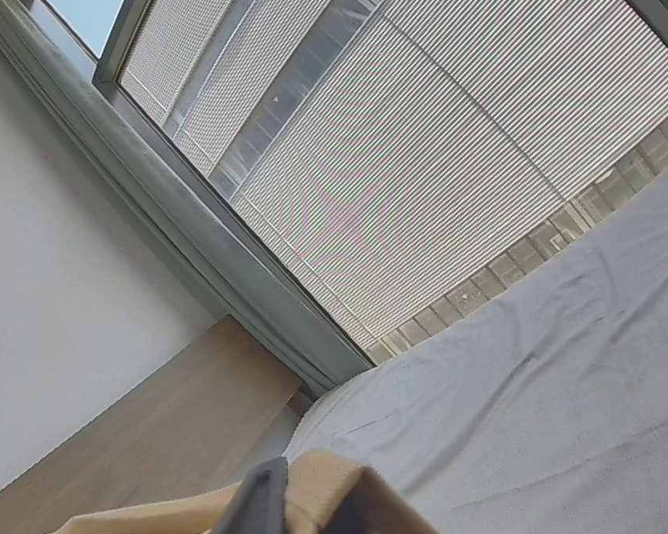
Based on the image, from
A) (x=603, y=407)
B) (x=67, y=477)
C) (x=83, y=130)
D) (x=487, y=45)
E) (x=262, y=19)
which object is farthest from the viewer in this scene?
(x=83, y=130)

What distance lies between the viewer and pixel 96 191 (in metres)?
1.543

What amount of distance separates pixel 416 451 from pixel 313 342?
2.403 ft

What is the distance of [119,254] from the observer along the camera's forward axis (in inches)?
57.17

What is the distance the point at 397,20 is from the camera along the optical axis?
1068 millimetres

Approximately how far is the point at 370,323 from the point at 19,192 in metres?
1.449

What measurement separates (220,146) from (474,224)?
0.968 meters

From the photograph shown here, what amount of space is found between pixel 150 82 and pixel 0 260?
94.6 cm

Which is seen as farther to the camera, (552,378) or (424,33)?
(424,33)

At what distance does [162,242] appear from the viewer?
4.931ft

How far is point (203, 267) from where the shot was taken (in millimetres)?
1444

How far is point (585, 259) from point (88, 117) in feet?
5.677

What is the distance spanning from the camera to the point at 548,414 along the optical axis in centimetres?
54.9

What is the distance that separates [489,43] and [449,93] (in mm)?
180

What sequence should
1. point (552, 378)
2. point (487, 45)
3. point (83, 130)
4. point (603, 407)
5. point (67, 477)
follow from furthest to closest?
point (83, 130), point (487, 45), point (67, 477), point (552, 378), point (603, 407)

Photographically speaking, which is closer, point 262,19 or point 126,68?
point 262,19

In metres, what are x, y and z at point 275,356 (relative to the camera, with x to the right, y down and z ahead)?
(-0.220, 0.340, 1.526)

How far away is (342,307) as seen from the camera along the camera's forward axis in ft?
4.928

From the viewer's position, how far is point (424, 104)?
1134 mm

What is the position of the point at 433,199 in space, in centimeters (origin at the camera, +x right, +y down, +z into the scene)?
(30.6, -20.4, 122.8)

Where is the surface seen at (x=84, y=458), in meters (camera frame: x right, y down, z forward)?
(-0.660, 0.527, 0.918)

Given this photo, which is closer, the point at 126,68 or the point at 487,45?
the point at 487,45

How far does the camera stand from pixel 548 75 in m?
0.972
